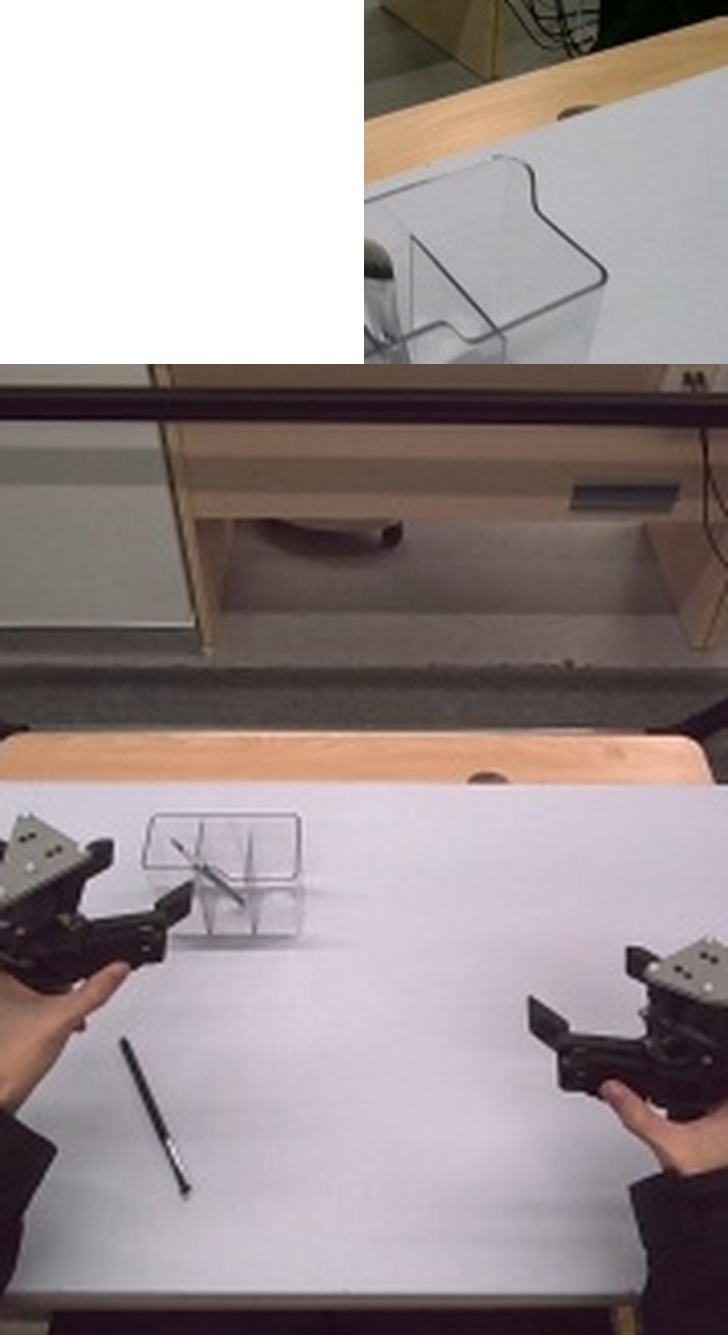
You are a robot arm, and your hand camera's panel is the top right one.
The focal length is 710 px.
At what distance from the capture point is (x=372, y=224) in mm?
238

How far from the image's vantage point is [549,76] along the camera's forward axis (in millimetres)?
580

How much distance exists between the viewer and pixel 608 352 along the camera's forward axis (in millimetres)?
325

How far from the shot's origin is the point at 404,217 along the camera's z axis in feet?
0.806

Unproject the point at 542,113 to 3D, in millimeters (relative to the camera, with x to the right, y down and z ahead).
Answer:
(-5, -49, 534)

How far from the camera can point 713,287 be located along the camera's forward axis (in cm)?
36.9

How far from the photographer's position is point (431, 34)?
198.3cm

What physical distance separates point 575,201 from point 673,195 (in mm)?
58

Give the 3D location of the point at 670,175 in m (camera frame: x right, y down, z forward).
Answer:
(0.072, -0.003, 0.447)

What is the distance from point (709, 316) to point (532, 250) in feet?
0.420

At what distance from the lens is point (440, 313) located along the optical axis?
9.28 inches

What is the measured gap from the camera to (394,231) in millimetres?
244

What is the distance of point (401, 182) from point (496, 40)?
1.425 metres

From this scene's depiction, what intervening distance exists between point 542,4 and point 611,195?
5.393 feet

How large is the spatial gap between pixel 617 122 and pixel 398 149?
0.481ft

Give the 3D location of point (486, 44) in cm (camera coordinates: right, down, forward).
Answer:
(-15.2, -33.8, 180.0)

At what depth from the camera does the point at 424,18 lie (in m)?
1.978
